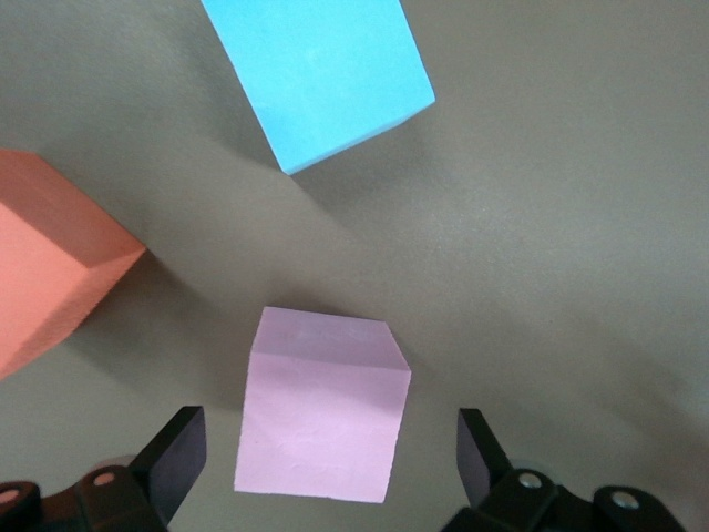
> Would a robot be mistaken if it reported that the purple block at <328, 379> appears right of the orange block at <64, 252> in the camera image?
No
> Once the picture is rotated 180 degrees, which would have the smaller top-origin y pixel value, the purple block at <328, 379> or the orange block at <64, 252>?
The purple block
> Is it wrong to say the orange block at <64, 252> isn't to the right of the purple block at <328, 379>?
No
